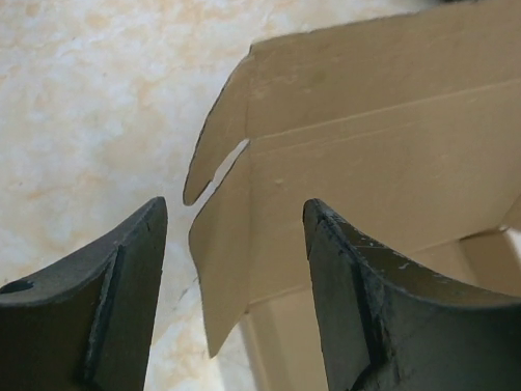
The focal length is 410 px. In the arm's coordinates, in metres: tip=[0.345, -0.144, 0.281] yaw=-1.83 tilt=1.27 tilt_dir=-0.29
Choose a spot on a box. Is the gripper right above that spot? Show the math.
Box: at (420, 120)
Spot straight below the gripper: (223, 253)
Error right in the picture ~ 0.109 m
Error up in the picture ~ 0.070 m
Picture right, in the arm's axes = (cos(yaw), sin(yaw)) = (cos(-1.83), sin(-1.83)) = (-0.256, -0.967)
Picture up, in the arm's axes = (-sin(yaw), cos(yaw)) = (0.967, -0.256)
Move = error right * picture right + error up * picture up = 0.109 * (-0.256, -0.967) + 0.070 * (0.967, -0.256) = (0.040, -0.123) m
New position = tip + move = (0.345, -0.144) + (0.040, -0.123) = (0.385, -0.267) m
Distance to move = sqrt(0.040**2 + (-0.123)**2) = 0.129 m
Lined up (within 0.02 m)? 0.129 >= 0.02, so no
